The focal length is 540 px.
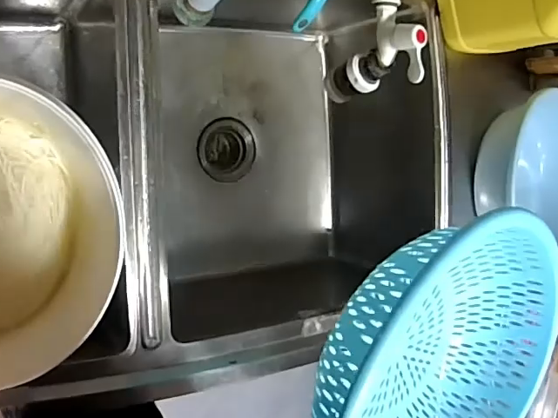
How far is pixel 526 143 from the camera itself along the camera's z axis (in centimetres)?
96.9

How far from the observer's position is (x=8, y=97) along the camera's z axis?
22.23 inches

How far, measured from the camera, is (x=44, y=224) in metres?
0.582

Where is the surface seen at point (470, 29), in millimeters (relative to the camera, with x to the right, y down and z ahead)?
(311, -271, 769)

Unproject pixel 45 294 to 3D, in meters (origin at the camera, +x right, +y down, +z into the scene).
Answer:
(-0.270, 0.104, 0.578)

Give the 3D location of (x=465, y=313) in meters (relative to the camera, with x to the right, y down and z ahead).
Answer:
(0.205, 0.111, 0.547)

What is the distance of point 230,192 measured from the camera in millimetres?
974

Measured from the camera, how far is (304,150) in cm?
102.9

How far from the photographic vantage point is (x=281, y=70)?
3.263 feet

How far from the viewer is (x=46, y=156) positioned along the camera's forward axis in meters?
0.599

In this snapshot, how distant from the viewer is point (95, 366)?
57.9 cm

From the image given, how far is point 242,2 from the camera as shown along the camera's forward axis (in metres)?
0.975
